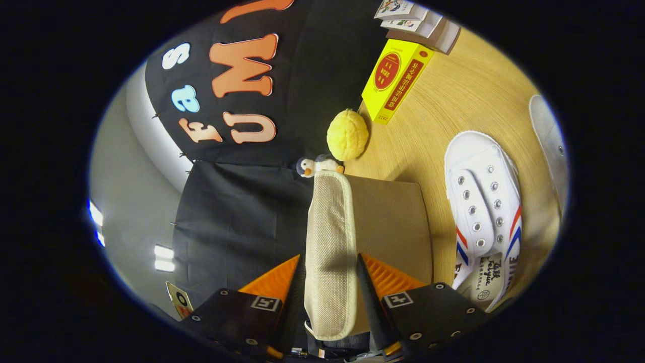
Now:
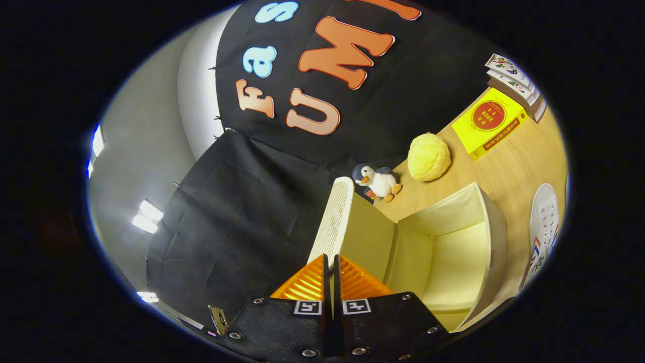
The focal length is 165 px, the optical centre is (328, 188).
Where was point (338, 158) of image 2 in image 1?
[296, 153]
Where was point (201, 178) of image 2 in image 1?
[189, 211]
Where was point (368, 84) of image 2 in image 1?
[278, 85]
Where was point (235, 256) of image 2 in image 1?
[239, 268]
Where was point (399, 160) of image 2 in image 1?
hidden
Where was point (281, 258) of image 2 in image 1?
[278, 258]
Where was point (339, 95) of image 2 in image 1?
[260, 104]
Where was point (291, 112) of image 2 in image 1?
[233, 131]
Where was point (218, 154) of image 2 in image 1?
[195, 186]
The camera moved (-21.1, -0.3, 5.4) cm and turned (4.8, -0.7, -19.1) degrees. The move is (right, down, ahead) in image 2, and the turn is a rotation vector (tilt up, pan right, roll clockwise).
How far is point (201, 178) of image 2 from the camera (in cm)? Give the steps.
Match in image 1: (189, 211)
Lens distortion: too large to triangulate
Depth: about 85.2 cm
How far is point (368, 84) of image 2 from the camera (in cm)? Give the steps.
Match in image 1: (278, 85)
Lens distortion: too large to triangulate
Depth: about 54.2 cm
